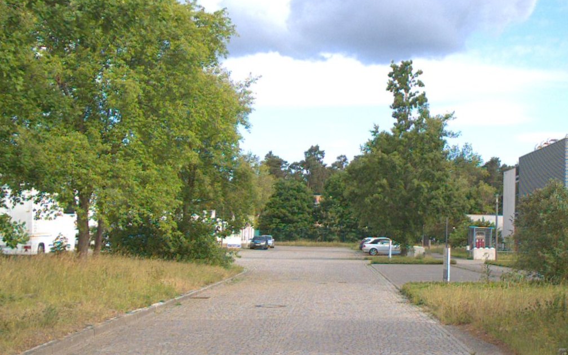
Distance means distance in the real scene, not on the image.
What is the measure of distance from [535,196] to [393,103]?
134ft

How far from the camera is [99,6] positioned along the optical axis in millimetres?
11074

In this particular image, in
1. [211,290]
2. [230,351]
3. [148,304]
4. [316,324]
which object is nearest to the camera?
[230,351]

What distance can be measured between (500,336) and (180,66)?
1753 centimetres

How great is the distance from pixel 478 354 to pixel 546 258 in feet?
55.5

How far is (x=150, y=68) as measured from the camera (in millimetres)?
28587

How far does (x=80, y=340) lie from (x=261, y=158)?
76.0 feet

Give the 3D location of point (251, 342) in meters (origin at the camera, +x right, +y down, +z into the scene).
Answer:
(-0.48, 2.27, 13.13)

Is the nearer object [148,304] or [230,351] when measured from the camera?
[230,351]

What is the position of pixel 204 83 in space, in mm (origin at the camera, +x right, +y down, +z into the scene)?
(-2578, -2913, 30464)

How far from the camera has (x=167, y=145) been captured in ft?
109

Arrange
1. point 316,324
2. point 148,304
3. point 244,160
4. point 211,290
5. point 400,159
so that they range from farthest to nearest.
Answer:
point 400,159, point 244,160, point 211,290, point 148,304, point 316,324

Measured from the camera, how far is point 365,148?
65.4 meters

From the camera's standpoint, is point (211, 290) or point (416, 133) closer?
point (211, 290)

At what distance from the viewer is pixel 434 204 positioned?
6358 cm

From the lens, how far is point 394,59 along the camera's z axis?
66.7 metres

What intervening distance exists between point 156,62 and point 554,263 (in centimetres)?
1347

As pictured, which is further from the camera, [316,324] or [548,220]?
[548,220]

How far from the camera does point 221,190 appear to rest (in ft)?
117

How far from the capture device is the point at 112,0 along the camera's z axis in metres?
11.1

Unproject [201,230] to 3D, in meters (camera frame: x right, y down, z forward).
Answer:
(-3.35, 2.09, 37.63)

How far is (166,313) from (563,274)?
13319 mm

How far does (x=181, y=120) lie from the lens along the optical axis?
1141 inches
